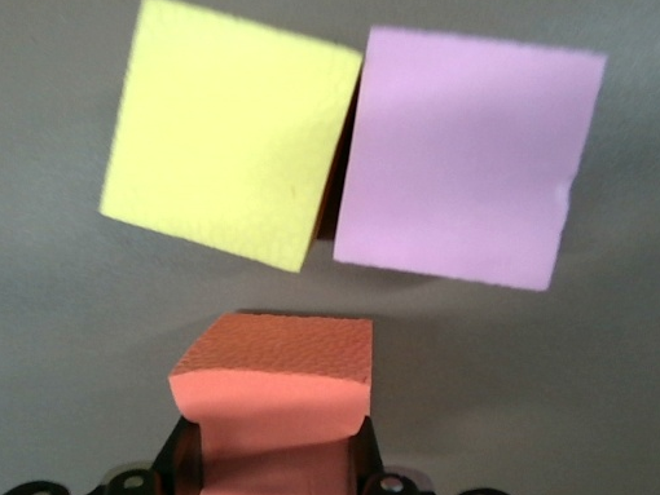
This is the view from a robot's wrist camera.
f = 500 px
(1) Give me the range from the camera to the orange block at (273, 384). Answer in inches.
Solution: 5.4 in.
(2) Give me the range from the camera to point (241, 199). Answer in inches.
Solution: 5.4 in.
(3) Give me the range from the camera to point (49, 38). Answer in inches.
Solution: 7.7 in.
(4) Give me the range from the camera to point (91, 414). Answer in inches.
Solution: 8.6 in.
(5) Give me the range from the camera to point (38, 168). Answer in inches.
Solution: 8.0 in.
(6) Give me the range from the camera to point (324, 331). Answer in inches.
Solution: 6.9 in.
